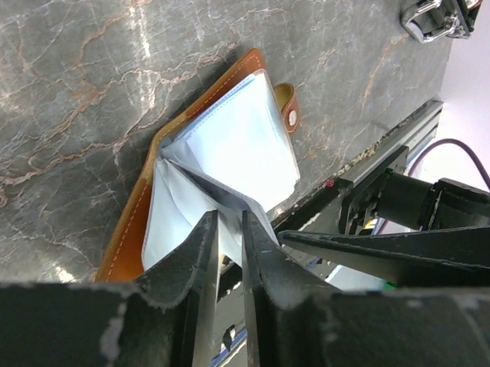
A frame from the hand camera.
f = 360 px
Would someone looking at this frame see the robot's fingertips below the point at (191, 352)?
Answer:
no
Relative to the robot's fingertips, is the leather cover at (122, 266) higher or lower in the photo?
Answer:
lower
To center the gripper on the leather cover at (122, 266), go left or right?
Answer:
left
